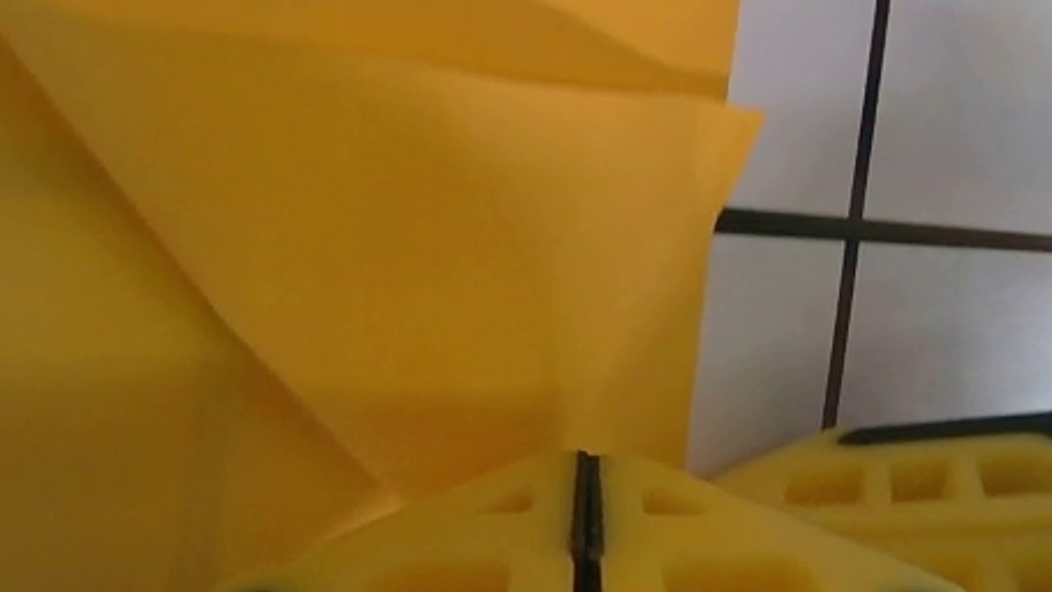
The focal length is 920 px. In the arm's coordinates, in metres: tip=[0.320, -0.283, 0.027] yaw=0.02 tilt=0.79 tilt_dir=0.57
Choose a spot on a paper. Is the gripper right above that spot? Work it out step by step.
Paper: at (304, 65)
Where the gripper would land: (524, 462)
Error right in the picture ≈ -0.024 m
Error up in the picture ≈ 0.043 m
Picture right, in the arm's axes = (cos(yaw), sin(yaw)) = (cos(0.02), sin(0.02)) = (1.000, 0.020)
Picture up, in the arm's axes = (-sin(yaw), cos(yaw)) = (-0.020, 1.000)
Move = error right × picture right + error up × picture up = -0.024 × (1.000, 0.020) + 0.043 × (-0.020, 1.000) = (-0.025, 0.043) m
New position = tip + move = (0.320, -0.283) + (-0.025, 0.043) = (0.295, -0.240) m
Length of the move = √((-0.025)² + 0.043²) = 0.050 m
Lined up (within 0.02 m)? 0.050 ≥ 0.02, so no
